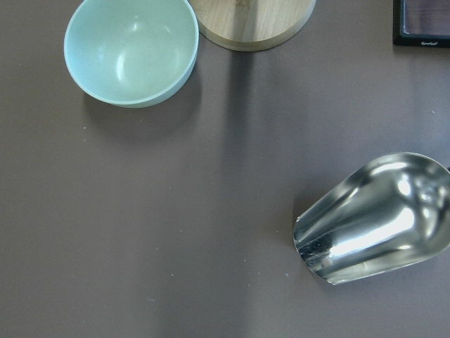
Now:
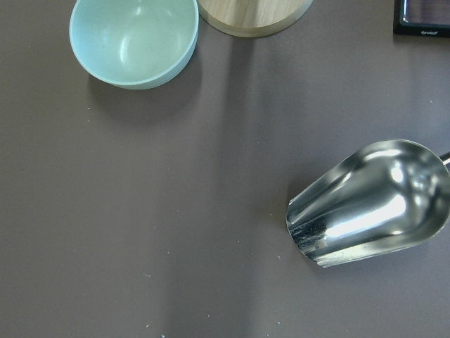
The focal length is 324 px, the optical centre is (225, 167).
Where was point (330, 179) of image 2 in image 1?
[337, 195]
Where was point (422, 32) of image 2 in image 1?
[422, 43]
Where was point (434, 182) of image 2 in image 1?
[442, 194]
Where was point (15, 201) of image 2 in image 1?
[11, 225]
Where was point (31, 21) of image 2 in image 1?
[24, 39]
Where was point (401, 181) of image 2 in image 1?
[408, 194]
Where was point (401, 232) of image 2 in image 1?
[410, 246]
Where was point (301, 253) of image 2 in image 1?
[310, 271]
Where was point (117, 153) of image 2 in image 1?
[117, 172]
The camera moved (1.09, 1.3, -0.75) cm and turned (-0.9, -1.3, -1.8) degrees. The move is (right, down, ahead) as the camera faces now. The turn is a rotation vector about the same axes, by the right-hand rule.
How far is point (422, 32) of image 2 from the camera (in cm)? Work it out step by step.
Same point in image 1: (422, 43)
Lens distortion: small
With the camera's turn undone = (422, 43) rotated by (0.9, 1.3, 1.8) degrees = (437, 42)
Disparity in x = 437 - 422 = 15 px
Pixels from centre = 437 - 225 = 212 px
Depth = (focal length * move right - pixels from centre * move ahead) / disparity = (324 * 1.09 - 212 * (-0.75)) / 15 = (353.16 - (-159)) / 15 = 512.16 / 15 = 34.1 cm
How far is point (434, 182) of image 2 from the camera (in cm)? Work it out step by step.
Same point in image 1: (442, 194)
Lens distortion: small
With the camera's turn undone = (442, 194) rotated by (0.9, 1.3, 1.8) degrees = (452, 196)
Disparity in x = 452 - 434 = 18 px
Pixels from centre = 452 - 225 = 227 px
Depth = (focal length * move right - pixels from centre * move ahead) / disparity = (324 * 1.09 - 227 * (-0.75)) / 18 = (353.16 - (-170.25)) / 18 = 523.41 / 18 = 29.1 cm
